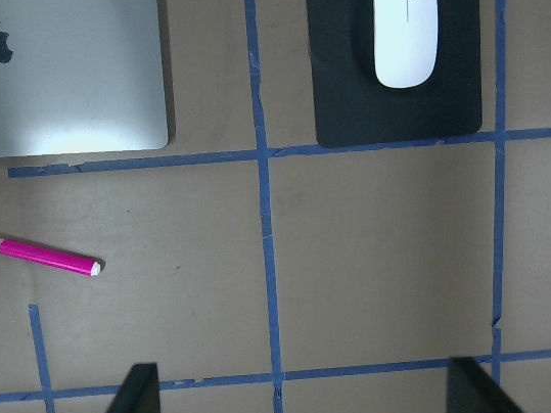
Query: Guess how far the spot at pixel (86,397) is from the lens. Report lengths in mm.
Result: 507 mm
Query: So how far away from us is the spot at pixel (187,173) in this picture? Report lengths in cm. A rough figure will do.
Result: 47 cm
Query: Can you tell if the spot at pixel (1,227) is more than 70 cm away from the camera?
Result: No
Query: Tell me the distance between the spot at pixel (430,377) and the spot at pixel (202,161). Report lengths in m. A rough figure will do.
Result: 0.34 m
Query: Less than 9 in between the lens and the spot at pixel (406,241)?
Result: No
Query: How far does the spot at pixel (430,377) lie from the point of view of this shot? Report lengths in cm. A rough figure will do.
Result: 52 cm
